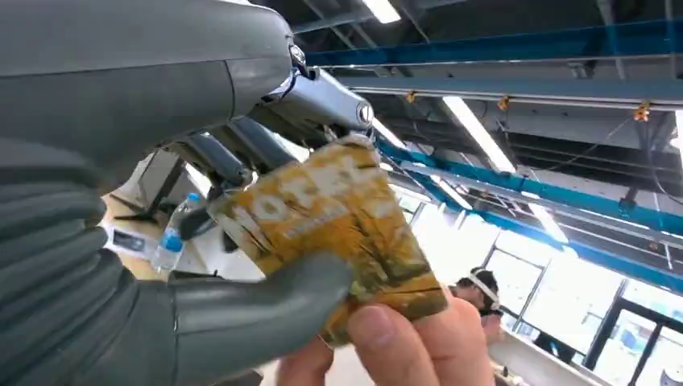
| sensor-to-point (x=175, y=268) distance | 105.6 cm |
